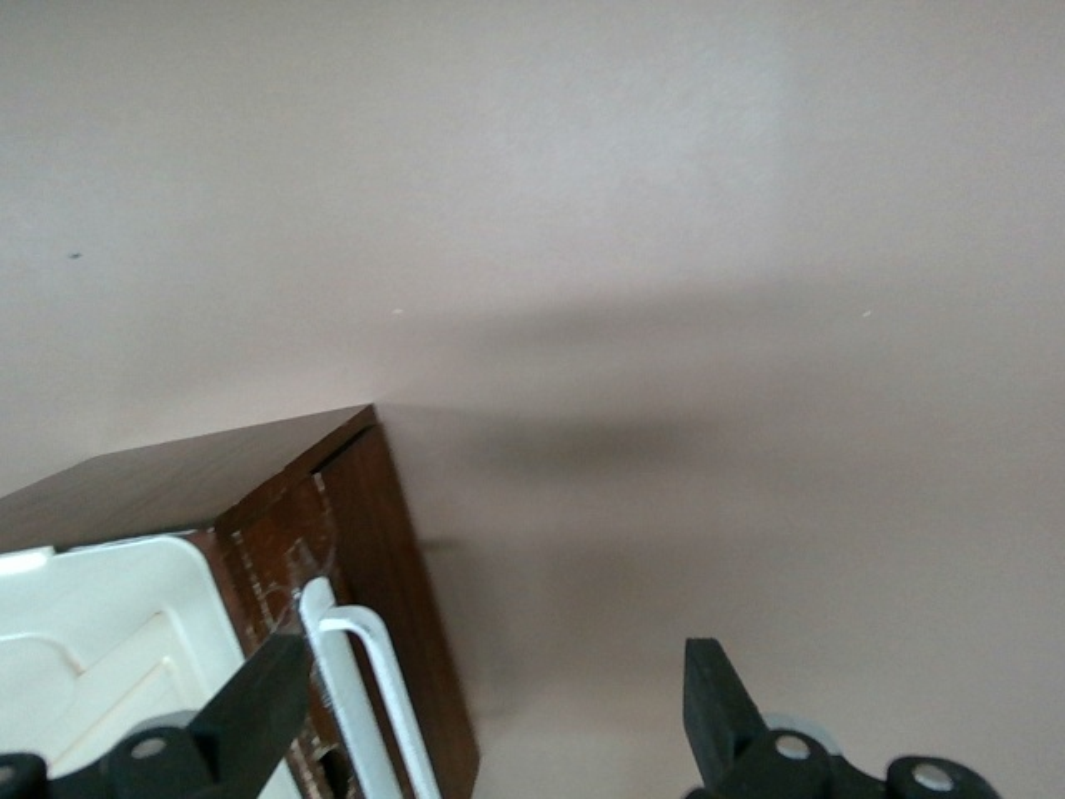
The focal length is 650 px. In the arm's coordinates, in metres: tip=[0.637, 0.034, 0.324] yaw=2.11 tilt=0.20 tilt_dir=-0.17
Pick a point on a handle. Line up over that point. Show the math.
Handle: pixel (358, 691)
Where the gripper would land: (575, 343)
Gap right in the picture ≈ -0.117 m
Gap up in the picture ≈ -0.178 m
Picture right, in the arm's axes = (cos(yaw), sin(yaw)) = (cos(2.11), sin(2.11)) = (-0.513, 0.858)
Picture up, in the arm's axes = (-sin(yaw), cos(yaw)) = (-0.858, -0.513)
Move = gap right × picture right + gap up × picture up = -0.117 × (-0.513, 0.858) + (-0.178) × (-0.858, -0.513) = (0.213, -0.009) m
Target = tip + move = (0.637, 0.034) + (0.213, -0.009) = (0.850, 0.025) m
Length of the move = √(0.213² + (-0.009)²) = 0.213 m
Already lined up (within 0.02 m)? 0.213 ≥ 0.02, so no
